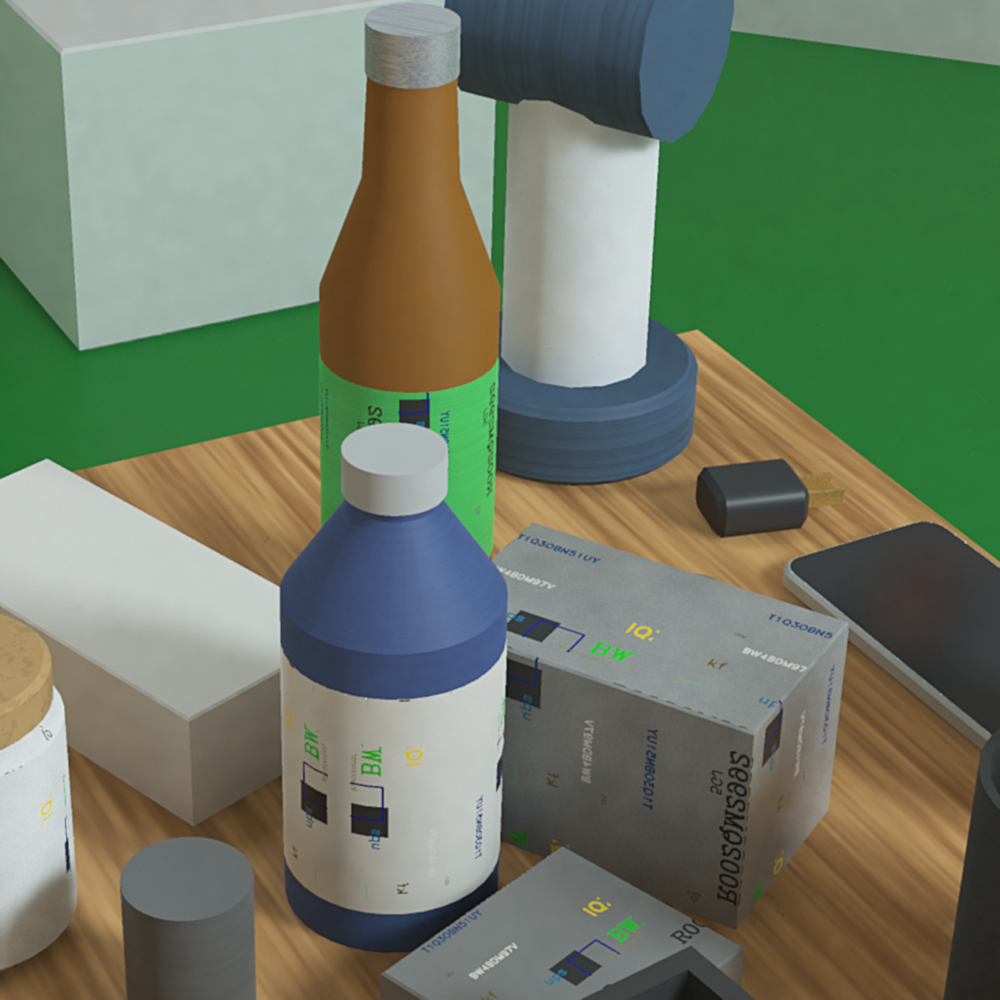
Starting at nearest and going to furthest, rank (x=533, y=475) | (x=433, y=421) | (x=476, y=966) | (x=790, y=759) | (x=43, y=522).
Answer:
(x=476, y=966) → (x=790, y=759) → (x=433, y=421) → (x=43, y=522) → (x=533, y=475)

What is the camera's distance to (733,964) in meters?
0.74

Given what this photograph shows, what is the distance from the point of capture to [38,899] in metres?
0.75

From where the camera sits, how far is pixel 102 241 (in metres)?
2.71

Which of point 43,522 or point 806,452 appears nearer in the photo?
point 43,522

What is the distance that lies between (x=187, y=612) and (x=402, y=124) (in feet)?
0.58

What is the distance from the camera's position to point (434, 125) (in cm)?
80.8

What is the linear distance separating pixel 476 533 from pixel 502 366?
0.535 ft

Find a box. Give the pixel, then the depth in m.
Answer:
(663, 721), 0.764 m

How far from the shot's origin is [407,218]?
2.685 ft

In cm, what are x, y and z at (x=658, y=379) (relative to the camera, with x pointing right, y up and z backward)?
(6.3, 4.8, -102.1)

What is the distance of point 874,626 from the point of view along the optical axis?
0.92 meters

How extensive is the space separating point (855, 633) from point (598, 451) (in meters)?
0.14

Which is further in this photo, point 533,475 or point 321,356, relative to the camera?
point 533,475

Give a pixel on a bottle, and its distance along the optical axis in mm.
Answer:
(391,704), 727 mm

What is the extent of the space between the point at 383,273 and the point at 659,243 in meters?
2.25

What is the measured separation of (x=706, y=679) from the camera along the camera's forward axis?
0.77 m

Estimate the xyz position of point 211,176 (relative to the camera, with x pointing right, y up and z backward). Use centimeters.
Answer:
(-30.7, 34.4, -274.1)

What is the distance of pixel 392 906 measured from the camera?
765mm
